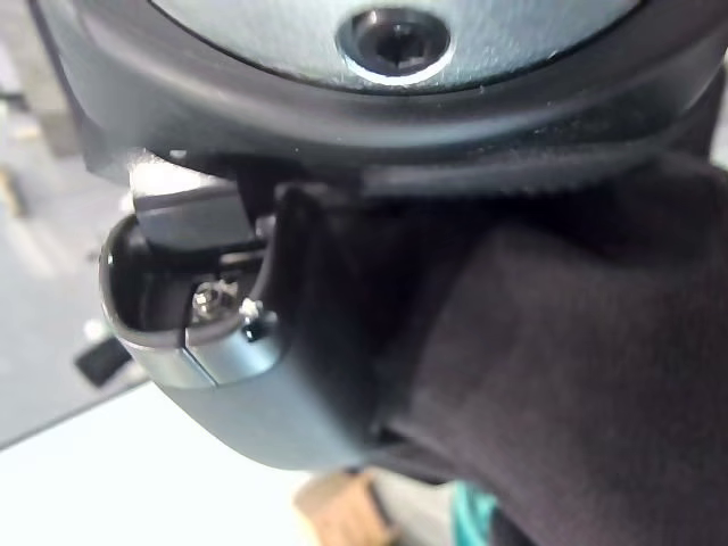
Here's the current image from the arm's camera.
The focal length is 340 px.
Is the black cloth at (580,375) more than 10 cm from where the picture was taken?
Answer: no
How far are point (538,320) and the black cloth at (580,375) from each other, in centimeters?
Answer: I'd say 1.3 cm.
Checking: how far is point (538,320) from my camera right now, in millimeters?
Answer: About 74 mm from the camera.
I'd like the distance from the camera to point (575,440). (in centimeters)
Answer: Roughly 6.8 cm.
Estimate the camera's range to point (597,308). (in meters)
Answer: Roughly 0.070 m.
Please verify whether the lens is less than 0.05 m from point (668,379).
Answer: no
